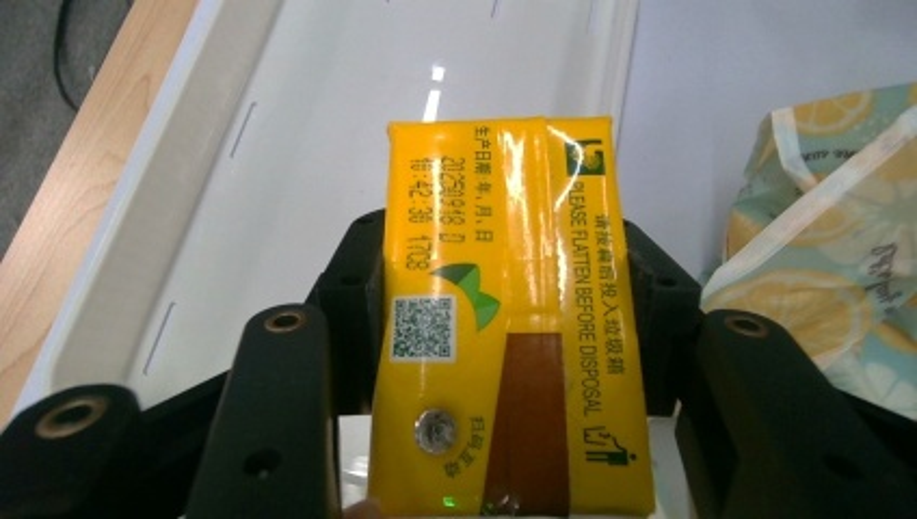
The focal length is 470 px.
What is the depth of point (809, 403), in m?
0.059
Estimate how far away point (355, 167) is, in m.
0.245
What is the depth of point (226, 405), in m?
0.059
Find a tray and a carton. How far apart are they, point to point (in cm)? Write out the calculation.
Tray: at (215, 163), depth ≈ 24.8 cm
Carton: at (509, 325), depth ≈ 8.6 cm
Difference across the image ≈ 15.2 cm
Depth difference = 24.8 - 8.6 = 16.2 cm
Distance = sqrt(difference across the image^2 + depth difference^2) = sqrt(15.2^2 + 16.2^2) = 22.2 cm
